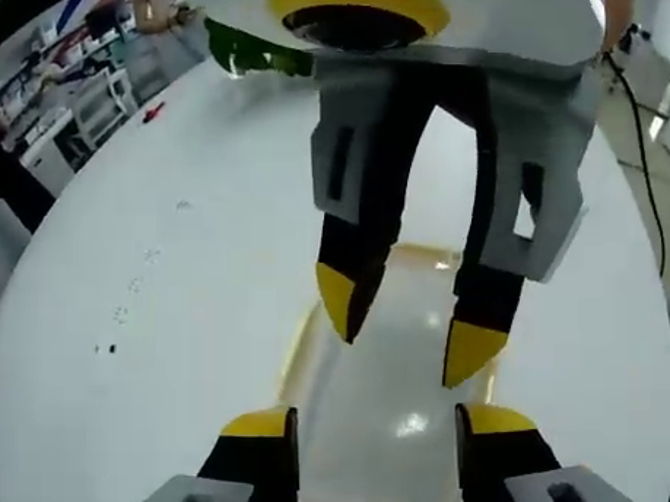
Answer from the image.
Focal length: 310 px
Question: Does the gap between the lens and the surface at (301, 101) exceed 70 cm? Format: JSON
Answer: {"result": false}

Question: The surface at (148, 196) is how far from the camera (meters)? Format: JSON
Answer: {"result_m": 0.427}

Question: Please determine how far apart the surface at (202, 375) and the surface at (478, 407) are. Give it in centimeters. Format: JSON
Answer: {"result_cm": 23.4}

